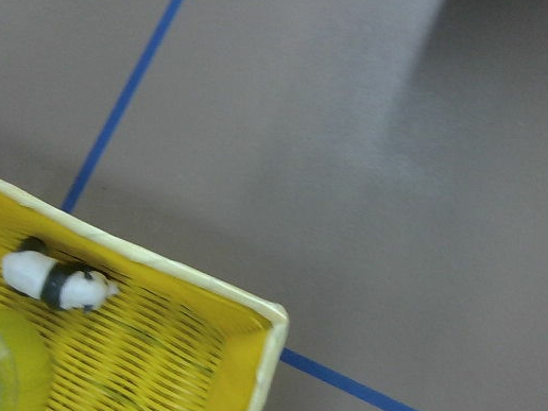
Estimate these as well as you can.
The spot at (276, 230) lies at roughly 400 mm from the camera.
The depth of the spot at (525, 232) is 398 mm.
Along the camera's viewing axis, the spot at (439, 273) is 393 mm out.
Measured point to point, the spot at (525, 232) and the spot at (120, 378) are 341 mm apart.
